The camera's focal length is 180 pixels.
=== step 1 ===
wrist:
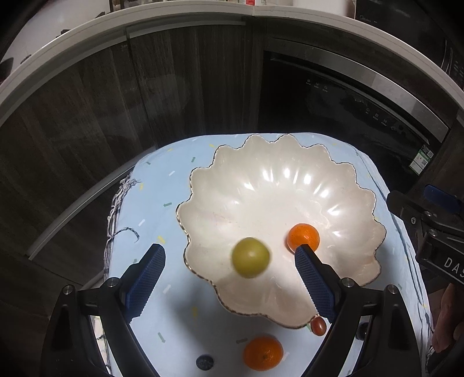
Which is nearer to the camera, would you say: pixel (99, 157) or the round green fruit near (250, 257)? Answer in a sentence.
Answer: The round green fruit near (250, 257) is nearer.
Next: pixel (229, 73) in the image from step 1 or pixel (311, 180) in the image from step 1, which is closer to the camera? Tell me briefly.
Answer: Pixel (311, 180) in the image from step 1, I think.
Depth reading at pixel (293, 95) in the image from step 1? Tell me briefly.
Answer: Approximately 47.1 centimetres.
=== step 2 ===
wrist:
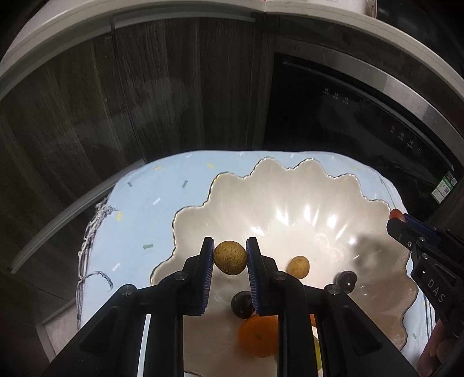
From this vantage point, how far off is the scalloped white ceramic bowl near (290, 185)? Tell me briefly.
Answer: About 21.6 centimetres.
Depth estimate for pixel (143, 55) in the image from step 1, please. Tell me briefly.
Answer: 26.6 centimetres, roughly.
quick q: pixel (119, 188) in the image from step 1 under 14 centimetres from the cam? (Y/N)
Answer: N
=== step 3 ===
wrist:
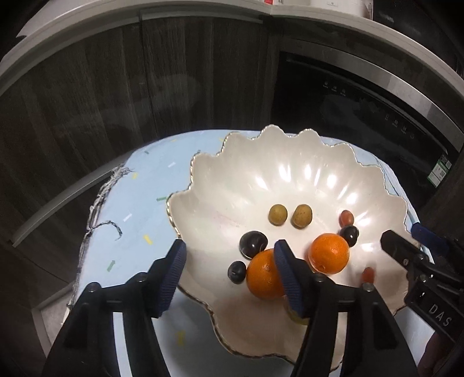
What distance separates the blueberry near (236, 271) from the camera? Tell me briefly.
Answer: Around 15.0 centimetres.
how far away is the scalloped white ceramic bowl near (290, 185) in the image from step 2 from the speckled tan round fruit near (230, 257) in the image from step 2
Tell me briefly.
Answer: Close to 14.6 centimetres.
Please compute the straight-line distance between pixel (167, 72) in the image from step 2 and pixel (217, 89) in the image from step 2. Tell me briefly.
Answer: 15.3 centimetres or so.
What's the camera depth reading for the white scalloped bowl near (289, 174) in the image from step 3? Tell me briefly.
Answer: About 24.4 centimetres from the camera.
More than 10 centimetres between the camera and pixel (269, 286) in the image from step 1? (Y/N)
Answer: Y
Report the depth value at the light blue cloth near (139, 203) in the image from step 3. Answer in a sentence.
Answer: The depth is 22.4 centimetres.
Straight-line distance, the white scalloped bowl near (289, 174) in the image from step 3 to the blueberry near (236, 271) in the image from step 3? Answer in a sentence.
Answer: I'd say 15.9 centimetres.
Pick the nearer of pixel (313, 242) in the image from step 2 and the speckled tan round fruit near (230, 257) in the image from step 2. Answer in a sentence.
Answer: The closer one is the speckled tan round fruit near (230, 257) in the image from step 2.
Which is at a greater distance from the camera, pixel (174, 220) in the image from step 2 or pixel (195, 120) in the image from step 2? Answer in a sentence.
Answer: It would be pixel (195, 120) in the image from step 2.
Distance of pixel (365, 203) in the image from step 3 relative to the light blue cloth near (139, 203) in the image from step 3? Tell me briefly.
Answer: ~32.0 centimetres
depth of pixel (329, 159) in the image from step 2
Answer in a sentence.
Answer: It's roughly 31.7 centimetres from the lens.
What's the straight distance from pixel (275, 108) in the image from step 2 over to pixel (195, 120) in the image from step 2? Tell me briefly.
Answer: approx 25.6 centimetres
